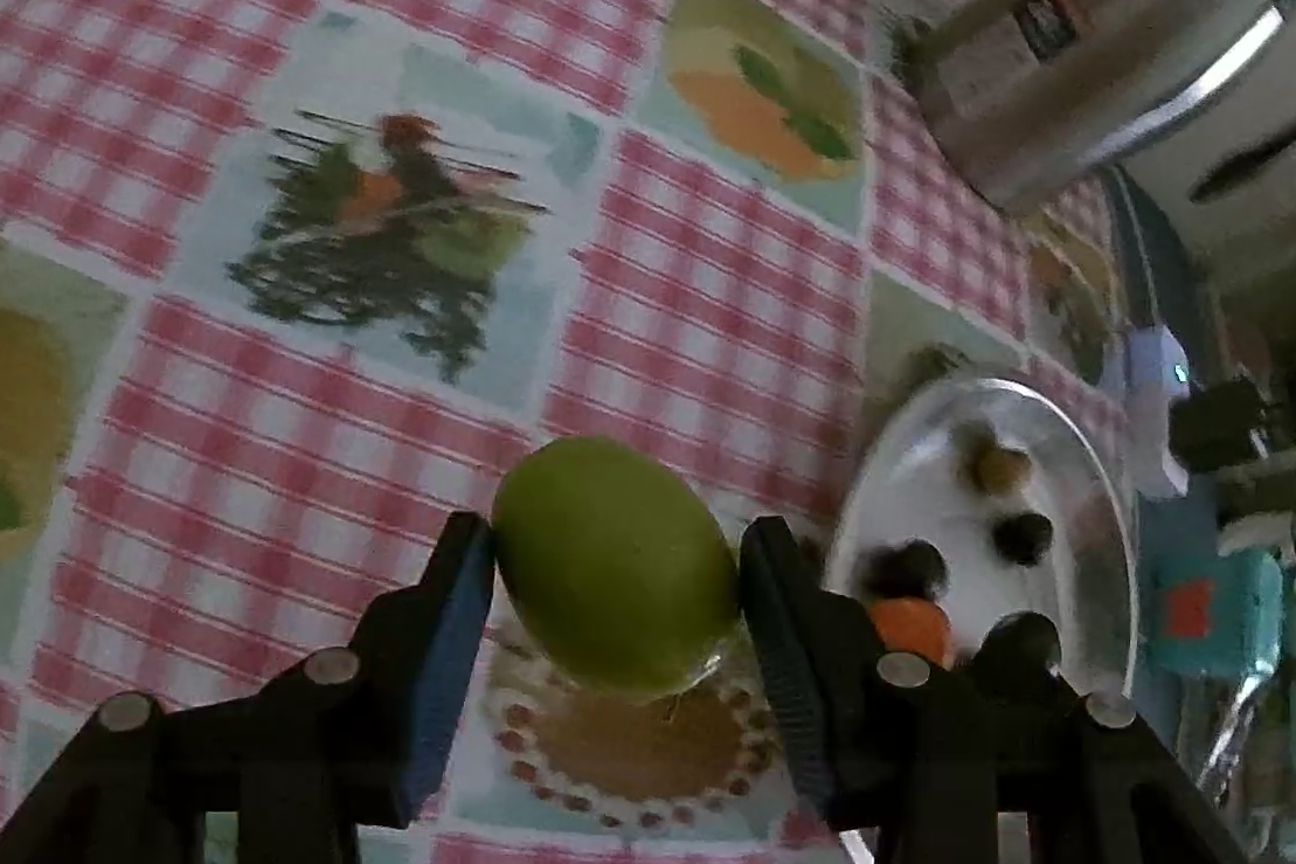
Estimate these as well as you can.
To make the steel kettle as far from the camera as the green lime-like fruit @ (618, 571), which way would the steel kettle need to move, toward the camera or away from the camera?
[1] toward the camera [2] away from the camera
1
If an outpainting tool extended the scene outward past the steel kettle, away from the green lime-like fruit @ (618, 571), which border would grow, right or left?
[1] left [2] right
2
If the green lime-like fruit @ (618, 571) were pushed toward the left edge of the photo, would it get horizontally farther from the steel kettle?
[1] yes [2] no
1
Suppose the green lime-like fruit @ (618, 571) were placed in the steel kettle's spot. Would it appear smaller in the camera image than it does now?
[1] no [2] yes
2
